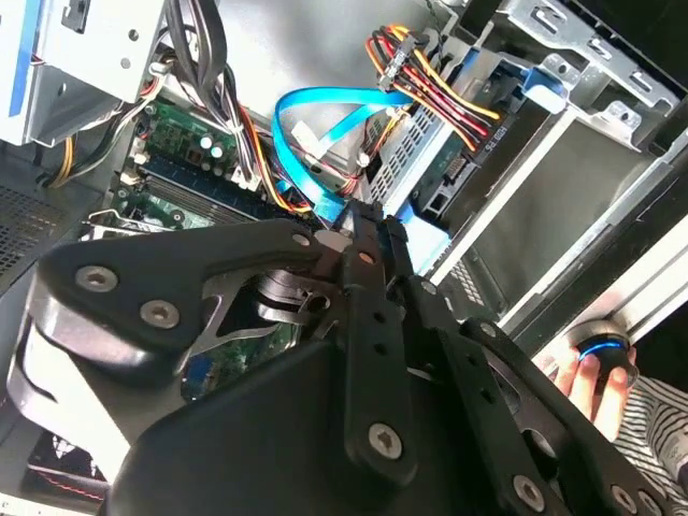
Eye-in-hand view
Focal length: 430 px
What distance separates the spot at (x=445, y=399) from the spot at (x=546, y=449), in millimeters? Around 30 millimeters.
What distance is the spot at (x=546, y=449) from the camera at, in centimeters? Around 9.6 centimeters.
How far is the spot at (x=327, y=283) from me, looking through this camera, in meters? Around 0.112 meters.
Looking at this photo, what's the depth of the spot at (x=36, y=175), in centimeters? Around 31.5 centimeters.
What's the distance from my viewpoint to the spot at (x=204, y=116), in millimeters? Around 306 millimeters.
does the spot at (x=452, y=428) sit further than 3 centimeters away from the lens Yes.
